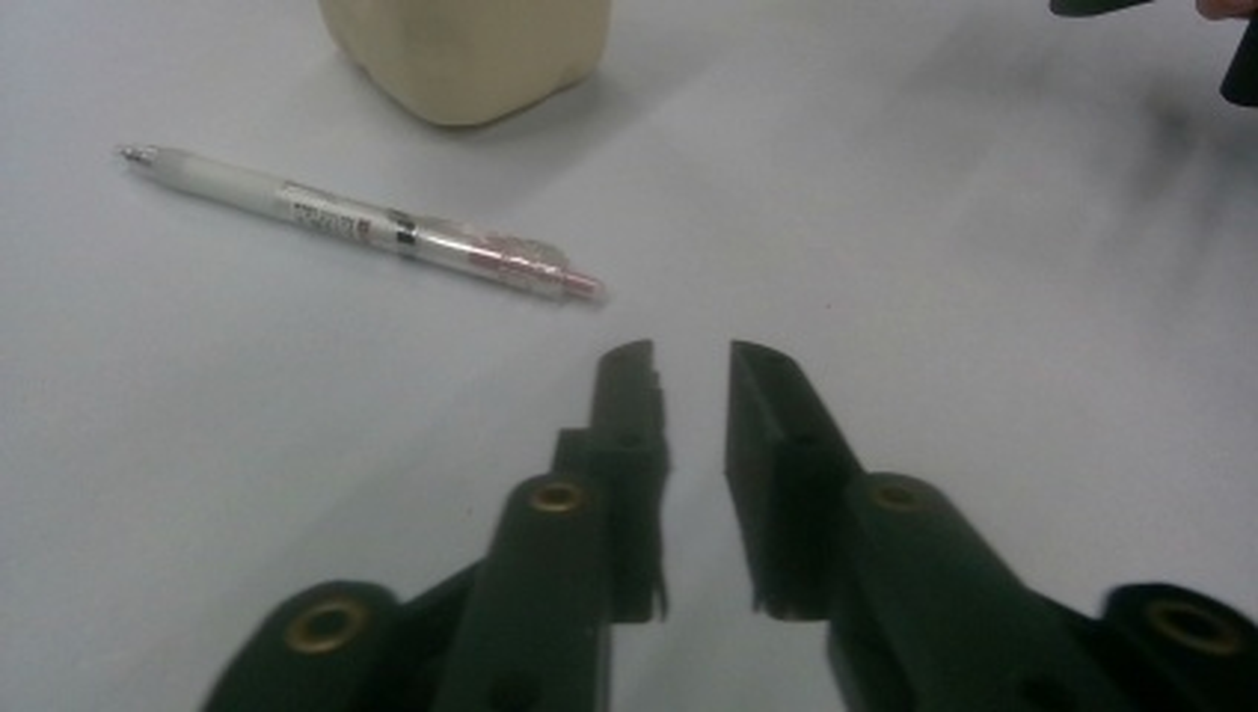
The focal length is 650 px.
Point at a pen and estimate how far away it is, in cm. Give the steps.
Pixel: (511, 259)
Endpoints: (119, 148), (601, 286)
Span in pixels = sqrt((601 - 119)^2 + (286 - 148)^2) = 501 px
Real span ≈ 14.8 cm
Distance from the camera = focal length * real span / span in pixels = 650 * 14.8 / 501 = 19.2 cm
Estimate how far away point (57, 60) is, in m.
0.22
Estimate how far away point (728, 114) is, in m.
0.24
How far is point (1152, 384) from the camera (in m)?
0.19
